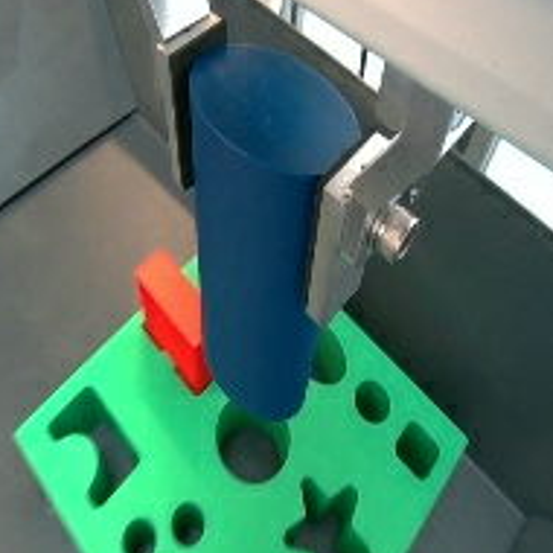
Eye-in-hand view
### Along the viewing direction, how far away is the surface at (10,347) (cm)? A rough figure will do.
Roughly 38 cm.

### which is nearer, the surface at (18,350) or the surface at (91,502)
The surface at (91,502).

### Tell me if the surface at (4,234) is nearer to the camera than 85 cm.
Yes.

